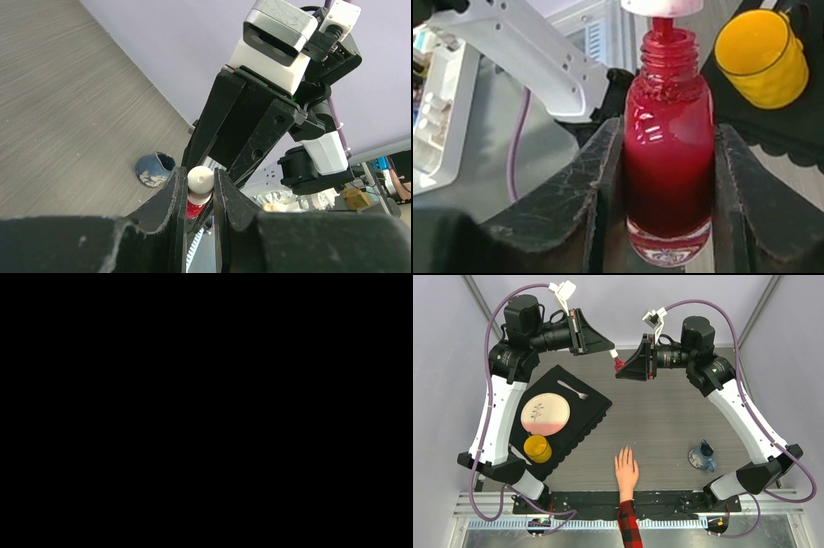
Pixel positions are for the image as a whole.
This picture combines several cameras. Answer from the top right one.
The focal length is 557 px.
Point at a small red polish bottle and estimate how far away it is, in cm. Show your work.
Location: (667, 152)
Edge pixels: (623, 142), (714, 142)
Apparent size = 714 - 623 = 91 px
Real size ~ 2.0 cm
Depth = focal length * real size / apparent size = 557 * 2.0 / 91 = 12.2 cm
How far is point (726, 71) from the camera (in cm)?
59.9
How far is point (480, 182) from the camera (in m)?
0.81
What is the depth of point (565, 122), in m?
0.59
